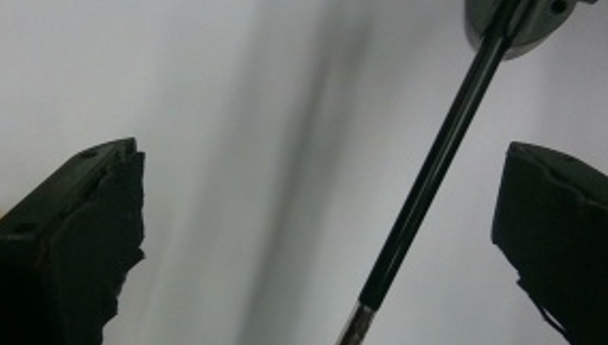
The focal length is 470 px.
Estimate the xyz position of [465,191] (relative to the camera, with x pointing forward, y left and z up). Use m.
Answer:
(0.264, -0.089, -0.010)

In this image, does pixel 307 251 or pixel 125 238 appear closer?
pixel 125 238

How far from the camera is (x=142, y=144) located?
0.279 metres

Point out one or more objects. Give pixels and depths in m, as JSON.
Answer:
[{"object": "pen", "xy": [433, 185], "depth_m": 0.112}]

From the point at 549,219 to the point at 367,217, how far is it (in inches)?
7.51

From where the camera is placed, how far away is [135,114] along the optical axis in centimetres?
28.4

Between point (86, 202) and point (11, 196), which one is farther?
point (11, 196)

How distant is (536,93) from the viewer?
276 mm

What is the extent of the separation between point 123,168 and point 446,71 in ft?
0.773

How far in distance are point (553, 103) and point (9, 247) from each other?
0.936ft

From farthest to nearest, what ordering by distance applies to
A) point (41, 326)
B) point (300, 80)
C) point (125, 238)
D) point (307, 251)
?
point (300, 80) > point (307, 251) > point (125, 238) > point (41, 326)

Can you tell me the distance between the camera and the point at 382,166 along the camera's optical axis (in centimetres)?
26.9

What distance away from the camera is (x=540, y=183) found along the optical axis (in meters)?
0.075

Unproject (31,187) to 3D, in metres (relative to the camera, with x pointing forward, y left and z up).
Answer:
(0.278, 0.170, -0.009)

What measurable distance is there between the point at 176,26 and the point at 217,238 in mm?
142

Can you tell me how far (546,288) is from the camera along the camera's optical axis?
74 millimetres

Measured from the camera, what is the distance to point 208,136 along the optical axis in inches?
10.95

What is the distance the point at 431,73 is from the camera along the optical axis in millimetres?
281
